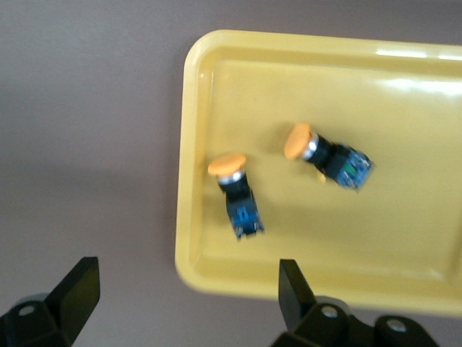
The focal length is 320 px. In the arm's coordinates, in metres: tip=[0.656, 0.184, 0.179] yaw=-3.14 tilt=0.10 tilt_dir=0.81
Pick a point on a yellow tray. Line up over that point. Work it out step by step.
Yellow tray: pixel (387, 245)
Spot straight below the gripper: (212, 176)
Error right in the image ≈ 0.193 m
Error up in the image ≈ -0.078 m
Image right, in the arm's axes = (cos(yaw), sin(yaw)) = (cos(-3.14), sin(-3.14)) = (-1.000, -0.002)
Image up, in the arm's axes = (-sin(yaw), cos(yaw)) = (0.002, -1.000)
Move = error right × image right + error up × image up = 0.193 × (-1.000, -0.002) + (-0.078) × (0.002, -1.000) = (-0.193, 0.078) m
Goal = tip + move = (0.656, 0.184) + (-0.193, 0.078) = (0.463, 0.262) m
Length of the move = √((-0.193)² + 0.078²) = 0.208 m
Lined up before moving (within 0.02 m)? 0.208 ≥ 0.02, so no
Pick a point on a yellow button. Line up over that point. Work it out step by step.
Yellow button: pixel (230, 163)
Spot straight below the gripper: (212, 176)
Error right in the image ≈ 0.019 m
Error up in the image ≈ 0.021 m
Image right, in the arm's axes = (cos(yaw), sin(yaw)) = (cos(-3.14), sin(-3.14)) = (-1.000, -0.002)
Image up, in the arm's axes = (-sin(yaw), cos(yaw)) = (0.002, -1.000)
Move = error right × image right + error up × image up = 0.019 × (-1.000, -0.002) + 0.021 × (0.002, -1.000) = (-0.019, -0.021) m
Goal = tip + move = (0.656, 0.184) + (-0.019, -0.021) = (0.637, 0.163) m
Length of the move = √((-0.019)² + (-0.021)²) = 0.028 m
Lined up before moving (within 0.02 m)? 0.028 ≥ 0.02, so no
